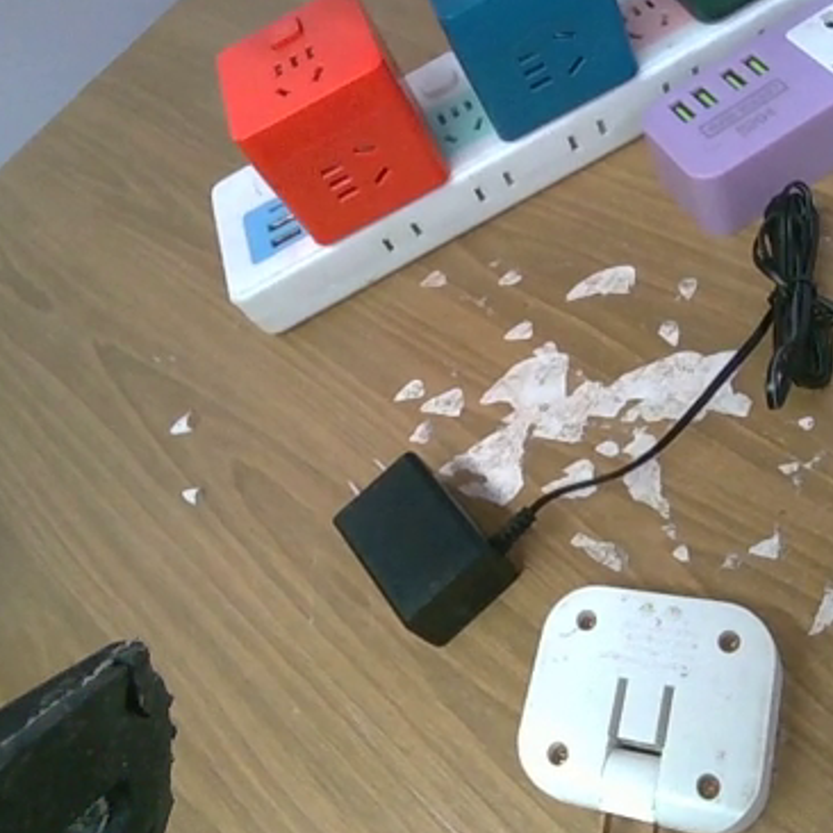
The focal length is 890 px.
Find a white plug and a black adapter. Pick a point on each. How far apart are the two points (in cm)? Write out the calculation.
White plug: at (652, 711), depth: about 23.0 cm
Black adapter: at (433, 563), depth: about 26.3 cm
Difference in the image plane: about 6.8 cm
Depth difference = 26.3 - 23.0 = 3.3 cm
Straight-line distance = sqrt(difference in the image plane^2 + depth difference^2) = sqrt(6.8^2 + 3.3^2) = 7.6 cm
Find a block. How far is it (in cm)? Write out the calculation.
Location: (328, 124)
Edge pixels: (273, 26), (376, 216)
Apparent span = sqrt((376 - 273)^2 + (216 - 26)^2) = 216 px
True span: about 7.7 cm
Distance from the camera = focal length * true span / apparent span = 890 * 7.7 / 216 = 31.7 cm
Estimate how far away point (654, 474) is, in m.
0.282
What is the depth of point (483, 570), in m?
0.265
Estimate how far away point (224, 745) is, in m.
0.285
